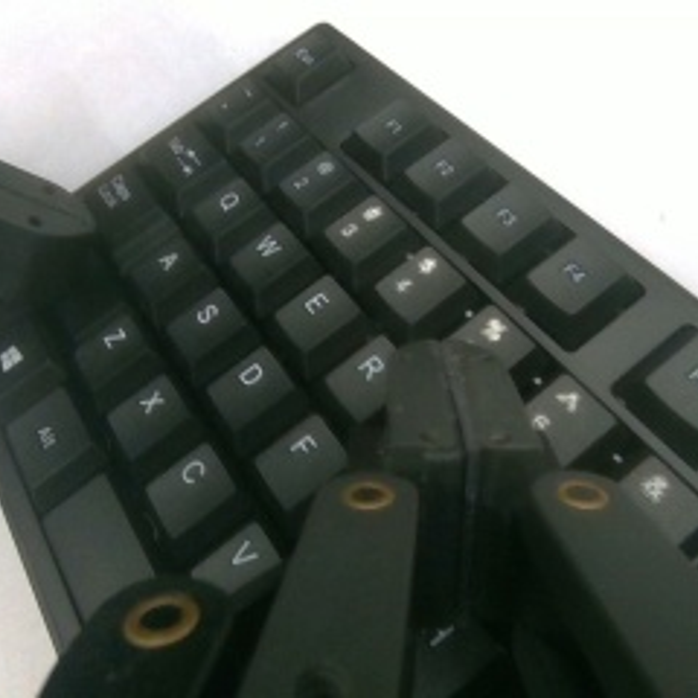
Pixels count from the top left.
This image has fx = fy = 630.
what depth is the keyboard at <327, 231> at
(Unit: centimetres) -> 13.3cm
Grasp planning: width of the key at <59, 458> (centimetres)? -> 1.5cm
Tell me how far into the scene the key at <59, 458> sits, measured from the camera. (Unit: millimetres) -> 124mm
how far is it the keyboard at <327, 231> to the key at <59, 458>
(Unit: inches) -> 2.8in
